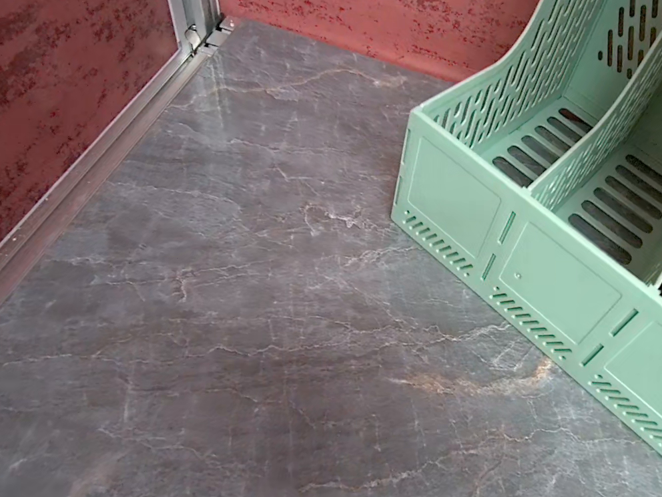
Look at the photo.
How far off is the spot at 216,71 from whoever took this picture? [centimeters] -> around 42.2 centimeters
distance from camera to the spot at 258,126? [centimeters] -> around 38.3 centimeters
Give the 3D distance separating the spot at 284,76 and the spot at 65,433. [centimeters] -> around 29.8 centimeters
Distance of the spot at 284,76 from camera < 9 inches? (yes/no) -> no
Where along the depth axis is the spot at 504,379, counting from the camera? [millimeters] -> around 256 millimeters
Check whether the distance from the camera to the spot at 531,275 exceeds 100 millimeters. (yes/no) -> yes
